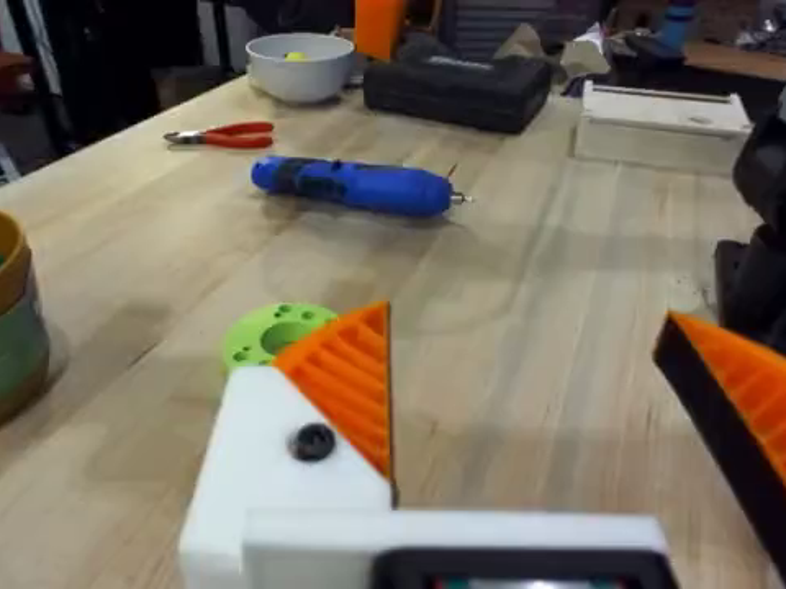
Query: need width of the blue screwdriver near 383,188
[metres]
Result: Looks like 0.042 metres.
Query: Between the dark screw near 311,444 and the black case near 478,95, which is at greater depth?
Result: The black case is the more distant one.
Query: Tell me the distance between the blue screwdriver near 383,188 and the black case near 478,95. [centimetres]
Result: About 27.6 centimetres, straight-line.
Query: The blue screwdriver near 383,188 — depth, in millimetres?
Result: Depth: 571 millimetres.
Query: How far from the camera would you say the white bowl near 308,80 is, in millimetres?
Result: I'd say 804 millimetres.
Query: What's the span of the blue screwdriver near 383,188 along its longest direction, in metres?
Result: That's around 0.226 metres.
